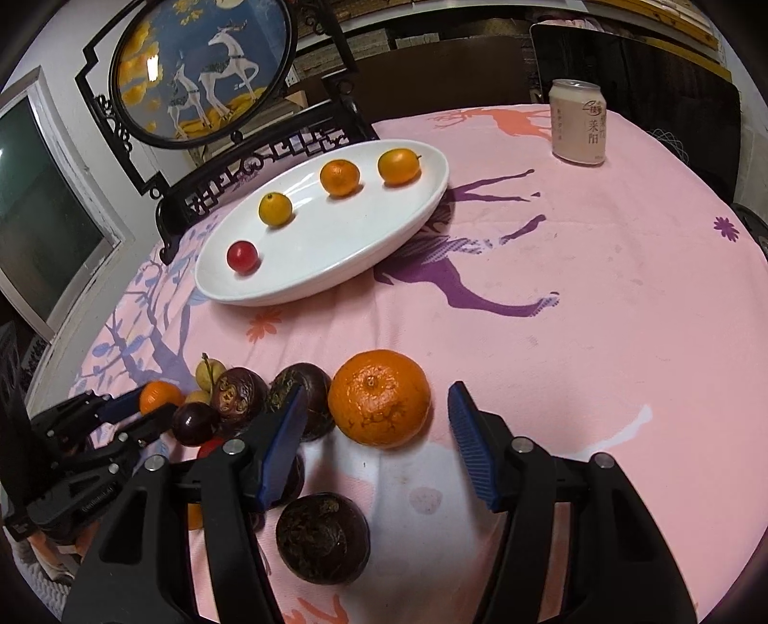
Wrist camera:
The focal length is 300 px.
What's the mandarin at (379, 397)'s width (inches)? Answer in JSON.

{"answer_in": 1.7}

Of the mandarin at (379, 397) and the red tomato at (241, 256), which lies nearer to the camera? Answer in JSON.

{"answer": "mandarin"}

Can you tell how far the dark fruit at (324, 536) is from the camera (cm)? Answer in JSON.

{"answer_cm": 9.0}

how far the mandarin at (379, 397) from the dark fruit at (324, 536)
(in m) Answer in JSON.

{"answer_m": 0.063}

